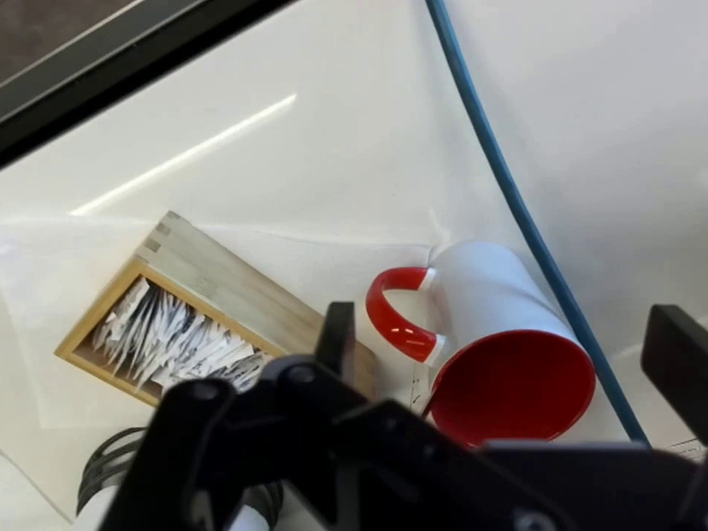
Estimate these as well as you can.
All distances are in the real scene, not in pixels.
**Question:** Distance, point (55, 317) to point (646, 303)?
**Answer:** A straight line from point (55, 317) to point (646, 303) would be 0.425 meters long.

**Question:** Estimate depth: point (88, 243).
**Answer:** The camera sees point (88, 243) at a depth of 0.367 meters.

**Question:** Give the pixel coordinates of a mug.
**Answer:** (495, 295)

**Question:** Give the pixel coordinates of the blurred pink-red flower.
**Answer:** I can't see the blurred pink-red flower here.

